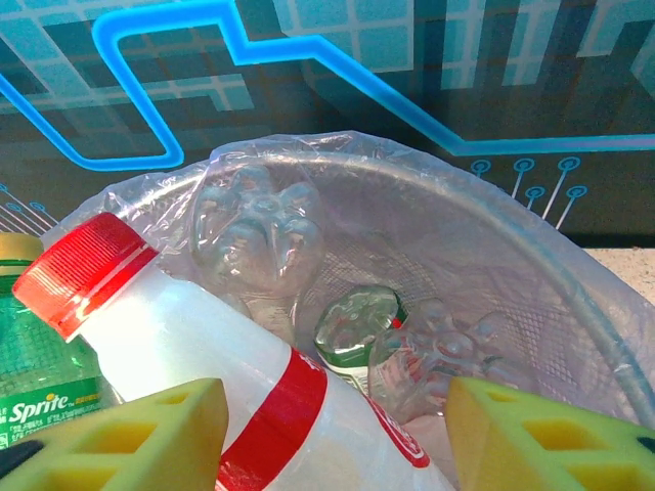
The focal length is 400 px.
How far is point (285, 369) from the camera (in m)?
0.11
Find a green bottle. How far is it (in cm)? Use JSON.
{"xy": [64, 368], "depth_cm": 15.3}
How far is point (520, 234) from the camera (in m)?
0.15
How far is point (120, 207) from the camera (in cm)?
18.5
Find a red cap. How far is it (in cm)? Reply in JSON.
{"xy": [96, 258], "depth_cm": 9.4}
